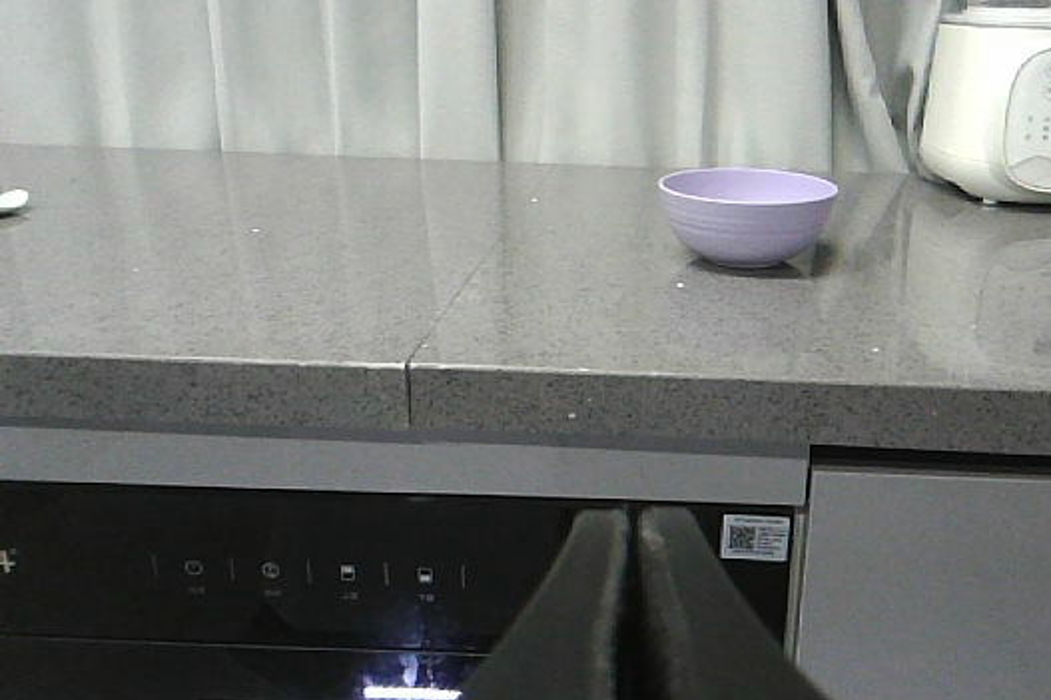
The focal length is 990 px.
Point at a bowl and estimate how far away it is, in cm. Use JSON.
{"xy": [738, 216], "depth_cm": 69.0}
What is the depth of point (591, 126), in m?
1.144
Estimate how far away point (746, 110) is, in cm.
113.6
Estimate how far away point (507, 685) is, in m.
0.079
